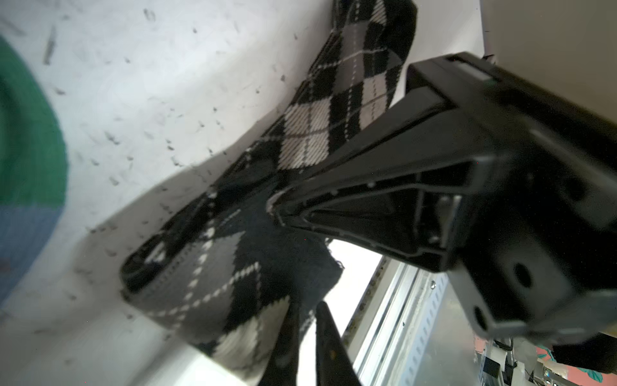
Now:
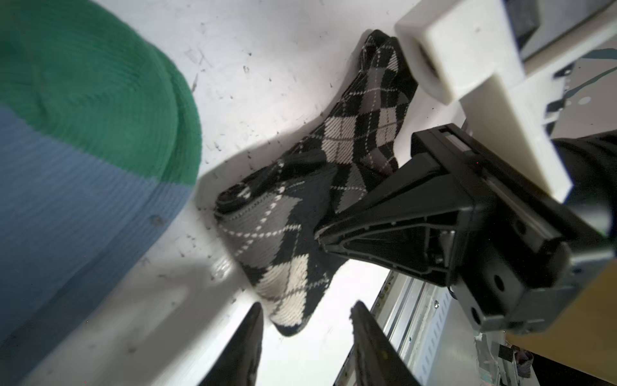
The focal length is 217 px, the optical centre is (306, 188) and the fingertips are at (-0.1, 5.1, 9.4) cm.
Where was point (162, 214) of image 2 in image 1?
[7, 256]
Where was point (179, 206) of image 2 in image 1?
[37, 243]
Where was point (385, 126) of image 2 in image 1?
[372, 101]
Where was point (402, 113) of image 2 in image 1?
[394, 79]
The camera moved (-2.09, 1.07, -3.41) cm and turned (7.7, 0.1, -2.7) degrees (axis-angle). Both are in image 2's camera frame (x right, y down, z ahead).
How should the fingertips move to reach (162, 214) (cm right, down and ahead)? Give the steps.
In image 1: (7, 256)
Lens distortion: small
Without the rotation = (7, 256) rotated by (-7.7, -0.1, 2.7) degrees = (-13, 275)
Parallax in x = -13 - 162 = -175 px
Pixels from centre = -13 - 306 = -319 px
Depth = (focal length * move right - pixels from centre * move ahead) / parallax = (217 * (-2.09) - (-319) * (-3.41)) / (-175) = (-453.53 - 1087.79) / (-175) = -1541.32 / (-175) = 8.8 cm
Right of the camera = (x - centre x) * depth / focal length = (162 - 306) * 8.8 / 217 = -5.8 cm
Down from the camera = (y - centre y) * depth / focal length = (214 - 188) * 8.8 / 217 = 1.1 cm
From the fingertips = (right, down, depth) - fingertips = (-5.8, 1.1, 8.8) - (-0.1, 5.1, 9.4) = (-5.7, -4.0, -0.6) cm
Would the fingertips close on that exact spot? no
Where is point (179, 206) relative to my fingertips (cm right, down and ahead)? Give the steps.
In image 1: (37, 243)
Lens distortion: small
Without the rotation = (37, 243) rotated by (-7.7, -0.1, 2.7) degrees = (22, 262)
Parallax in x = 22 - 179 = -157 px
Pixels from centre = 22 - 306 = -284 px
Depth = (focal length * move right - pixels from centre * move ahead) / parallax = (217 * (-2.09) - (-284) * (-3.41)) / (-157) = (-453.53 - 968.44) / (-157) = -1421.97 / (-157) = 9.1 cm
Right of the camera = (x - centre x) * depth / focal length = (179 - 306) * 9.1 / 217 = -5.3 cm
Down from the camera = (y - centre y) * depth / focal length = (206 - 188) * 9.1 / 217 = 0.8 cm
From the fingertips = (right, down, depth) - fingertips = (-5.3, 0.8, 9.1) - (-0.1, 5.1, 9.4) = (-5.2, -4.3, -0.3) cm
Would the fingertips close on that exact spot? no
